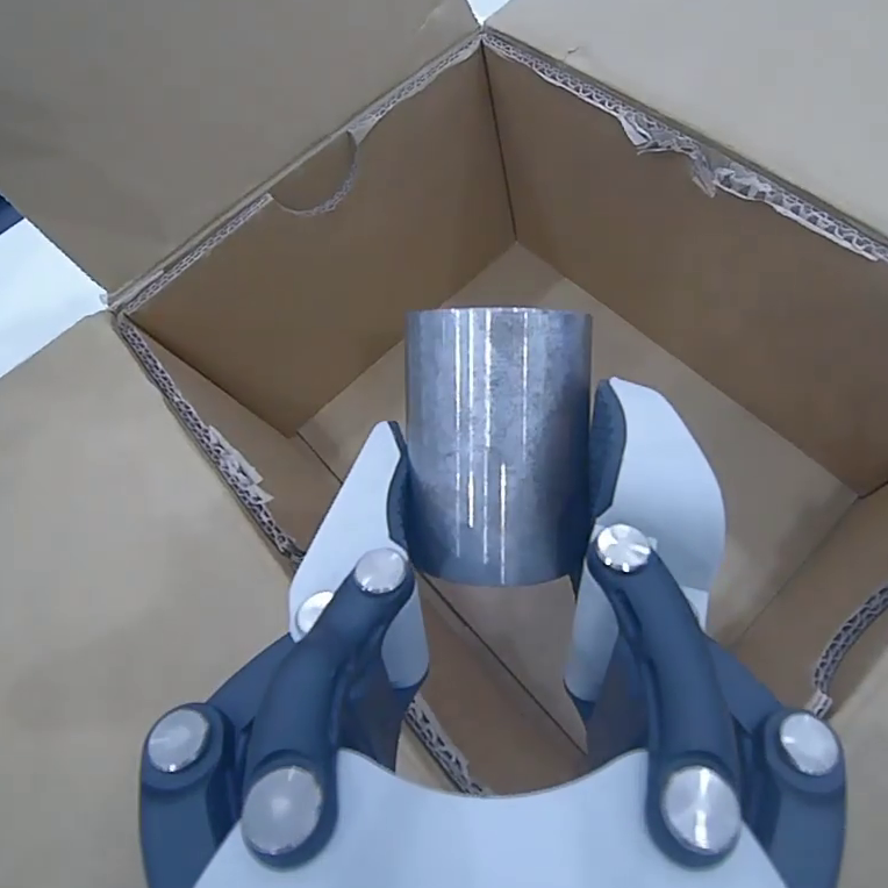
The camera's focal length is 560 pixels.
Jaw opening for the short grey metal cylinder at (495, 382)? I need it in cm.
roughly 3.4 centimetres
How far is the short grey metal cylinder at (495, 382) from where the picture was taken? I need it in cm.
roughly 10.1 centimetres
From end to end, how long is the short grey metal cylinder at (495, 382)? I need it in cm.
roughly 5.0 centimetres
